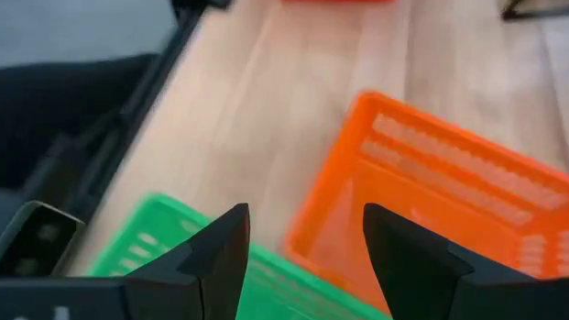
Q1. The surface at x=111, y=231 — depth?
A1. Around 0.192 meters

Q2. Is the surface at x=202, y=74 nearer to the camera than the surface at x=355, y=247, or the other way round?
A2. The surface at x=355, y=247

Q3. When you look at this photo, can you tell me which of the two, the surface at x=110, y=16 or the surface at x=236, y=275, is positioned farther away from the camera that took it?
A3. The surface at x=110, y=16

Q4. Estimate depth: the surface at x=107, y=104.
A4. Around 0.238 meters

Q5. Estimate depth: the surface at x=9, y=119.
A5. Around 0.223 meters

